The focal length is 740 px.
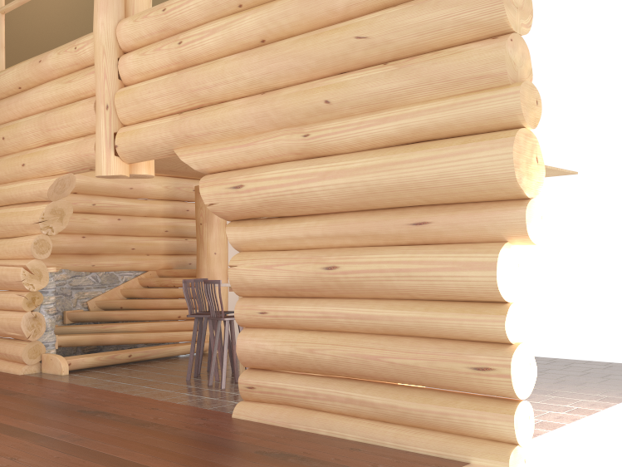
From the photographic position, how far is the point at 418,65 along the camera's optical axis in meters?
5.95

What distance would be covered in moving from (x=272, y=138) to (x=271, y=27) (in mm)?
1098

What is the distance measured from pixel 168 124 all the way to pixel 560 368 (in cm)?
631

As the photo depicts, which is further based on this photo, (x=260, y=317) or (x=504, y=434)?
(x=260, y=317)

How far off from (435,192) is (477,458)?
6.65 ft

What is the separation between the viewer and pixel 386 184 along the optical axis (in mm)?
6050

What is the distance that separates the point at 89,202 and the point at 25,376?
3.45 metres

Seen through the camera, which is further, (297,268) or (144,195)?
(144,195)

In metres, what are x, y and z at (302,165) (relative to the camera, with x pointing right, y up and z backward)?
(-0.08, 0.62, -6.75)

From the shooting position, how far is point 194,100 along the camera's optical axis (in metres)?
7.90

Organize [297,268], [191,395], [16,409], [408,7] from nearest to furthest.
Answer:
[408,7] < [297,268] < [16,409] < [191,395]

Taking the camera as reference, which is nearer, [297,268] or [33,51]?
[297,268]

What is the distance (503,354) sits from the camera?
538 centimetres

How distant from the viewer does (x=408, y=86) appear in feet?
19.7

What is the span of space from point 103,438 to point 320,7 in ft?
14.1

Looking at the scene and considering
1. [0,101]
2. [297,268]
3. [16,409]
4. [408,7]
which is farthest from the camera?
[0,101]

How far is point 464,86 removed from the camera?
5.72 m

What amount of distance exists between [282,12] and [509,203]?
2.97 meters

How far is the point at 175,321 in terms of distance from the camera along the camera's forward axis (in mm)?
12511

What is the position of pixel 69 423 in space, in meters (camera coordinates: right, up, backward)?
(-2.31, -1.81, -6.93)

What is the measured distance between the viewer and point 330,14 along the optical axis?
22.1 feet

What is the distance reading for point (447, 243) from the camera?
19.4 ft

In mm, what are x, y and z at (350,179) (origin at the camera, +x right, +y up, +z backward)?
(331, 461, -6283)
